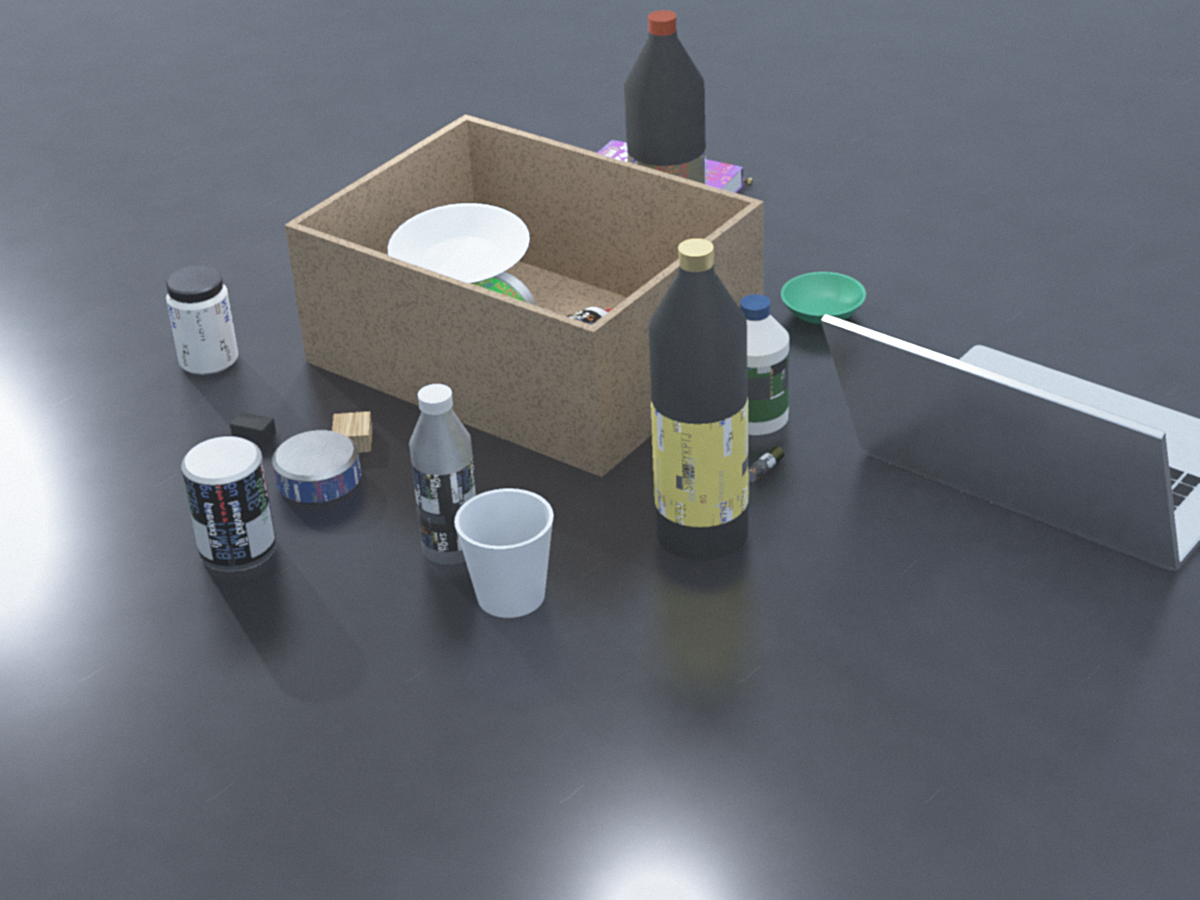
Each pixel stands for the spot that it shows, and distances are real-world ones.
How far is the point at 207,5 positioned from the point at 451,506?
56.92 inches

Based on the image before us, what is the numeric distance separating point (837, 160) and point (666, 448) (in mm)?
823

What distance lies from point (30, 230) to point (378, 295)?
2.080 ft

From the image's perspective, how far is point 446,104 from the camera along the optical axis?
8.952 ft

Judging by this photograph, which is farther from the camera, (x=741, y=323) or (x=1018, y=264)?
(x=1018, y=264)

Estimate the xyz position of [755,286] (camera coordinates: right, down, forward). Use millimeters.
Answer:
(165, -174, 2157)

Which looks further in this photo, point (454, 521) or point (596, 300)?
point (596, 300)

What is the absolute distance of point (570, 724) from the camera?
1727 mm

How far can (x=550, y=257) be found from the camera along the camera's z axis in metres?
2.334

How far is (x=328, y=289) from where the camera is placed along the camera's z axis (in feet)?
6.988

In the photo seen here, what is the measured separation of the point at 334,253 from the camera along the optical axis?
209.4cm

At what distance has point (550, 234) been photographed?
2.315m

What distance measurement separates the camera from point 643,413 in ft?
6.711

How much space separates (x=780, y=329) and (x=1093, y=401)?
13.04 inches

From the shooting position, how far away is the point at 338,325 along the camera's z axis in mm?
2150

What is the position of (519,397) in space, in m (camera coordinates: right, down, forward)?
(-0.081, -0.053, 2.032)
